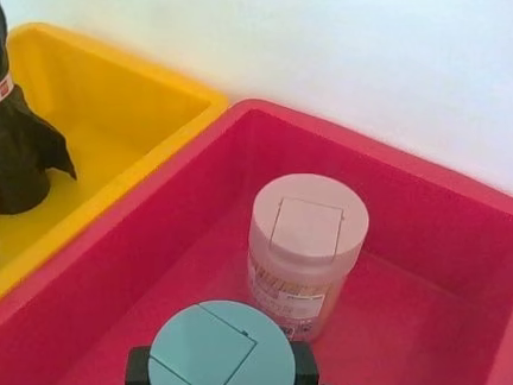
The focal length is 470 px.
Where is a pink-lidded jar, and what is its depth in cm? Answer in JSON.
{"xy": [306, 241], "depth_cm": 19.1}
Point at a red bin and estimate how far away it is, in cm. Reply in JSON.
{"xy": [390, 176], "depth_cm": 24.5}
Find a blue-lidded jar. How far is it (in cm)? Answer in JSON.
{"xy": [219, 359], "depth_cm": 15.2}
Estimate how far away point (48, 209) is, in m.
0.310
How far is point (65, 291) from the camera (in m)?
0.205
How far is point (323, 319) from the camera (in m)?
0.233
